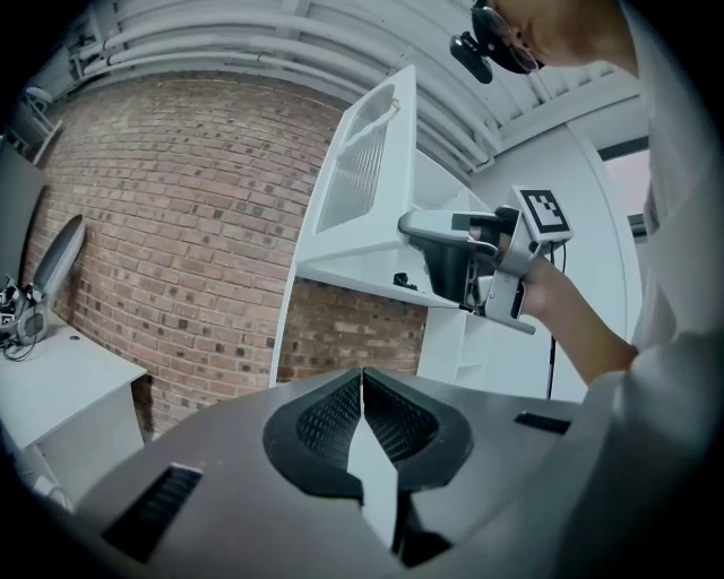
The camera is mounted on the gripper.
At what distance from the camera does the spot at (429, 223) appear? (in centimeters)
Close to 16.9cm.
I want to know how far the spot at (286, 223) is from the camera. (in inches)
Roughly 27.3in.
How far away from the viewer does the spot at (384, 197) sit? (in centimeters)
Around 21.1cm.
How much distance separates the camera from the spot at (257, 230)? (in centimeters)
Roughly 64.0cm.
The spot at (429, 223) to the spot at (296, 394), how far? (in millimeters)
Approximately 187mm.
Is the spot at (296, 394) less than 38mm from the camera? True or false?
false
